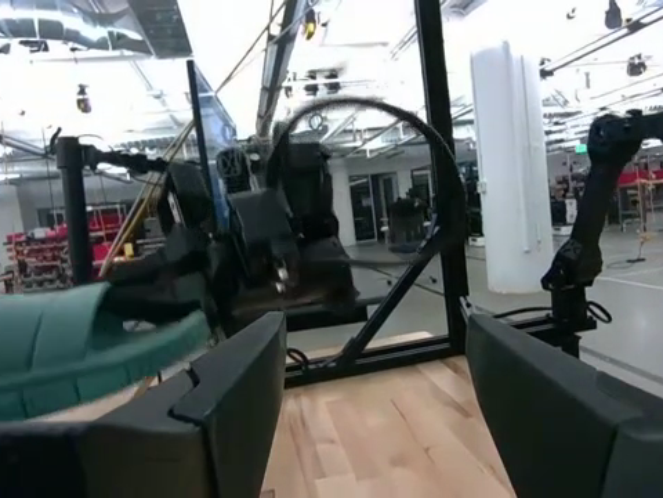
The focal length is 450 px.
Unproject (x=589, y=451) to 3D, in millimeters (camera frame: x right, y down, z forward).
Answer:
(37, 29, 62)

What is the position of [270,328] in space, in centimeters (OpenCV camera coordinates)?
(-1.3, 1.7, 9.5)

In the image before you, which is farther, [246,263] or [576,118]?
[576,118]

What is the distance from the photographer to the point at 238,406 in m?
0.071

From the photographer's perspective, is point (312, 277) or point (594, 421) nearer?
point (594, 421)

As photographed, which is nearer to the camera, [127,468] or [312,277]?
[127,468]

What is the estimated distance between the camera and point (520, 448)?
0.081 metres

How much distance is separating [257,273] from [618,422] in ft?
0.836

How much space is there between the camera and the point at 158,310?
0.278m

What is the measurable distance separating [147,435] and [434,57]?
78.4 cm

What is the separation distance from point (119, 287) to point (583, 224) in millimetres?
685

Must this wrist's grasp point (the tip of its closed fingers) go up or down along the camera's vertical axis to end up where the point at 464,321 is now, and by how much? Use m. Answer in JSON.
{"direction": "down", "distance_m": 0.110}

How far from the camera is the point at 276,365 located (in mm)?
92

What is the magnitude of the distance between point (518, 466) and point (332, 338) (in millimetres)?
748

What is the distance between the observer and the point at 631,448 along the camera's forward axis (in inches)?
2.13

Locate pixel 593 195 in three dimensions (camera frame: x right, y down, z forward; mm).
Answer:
(402, -82, 678)

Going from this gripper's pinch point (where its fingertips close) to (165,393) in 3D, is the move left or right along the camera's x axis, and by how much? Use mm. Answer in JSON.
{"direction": "left", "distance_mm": 36}

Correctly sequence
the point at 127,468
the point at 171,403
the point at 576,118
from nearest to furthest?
1. the point at 127,468
2. the point at 171,403
3. the point at 576,118

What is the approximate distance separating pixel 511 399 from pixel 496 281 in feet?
12.343

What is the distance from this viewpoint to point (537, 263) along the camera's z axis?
3450 mm

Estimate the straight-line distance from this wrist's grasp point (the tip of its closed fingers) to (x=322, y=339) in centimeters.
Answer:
72.5

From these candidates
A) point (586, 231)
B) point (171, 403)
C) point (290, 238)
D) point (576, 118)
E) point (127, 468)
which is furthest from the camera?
point (576, 118)

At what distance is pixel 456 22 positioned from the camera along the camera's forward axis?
3.553m

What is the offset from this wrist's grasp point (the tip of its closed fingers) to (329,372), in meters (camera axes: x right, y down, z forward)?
(-0.015, 0.187, 0.639)

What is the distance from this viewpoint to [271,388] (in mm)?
89

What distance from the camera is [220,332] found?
0.294m

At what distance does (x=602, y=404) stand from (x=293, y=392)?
0.695 m
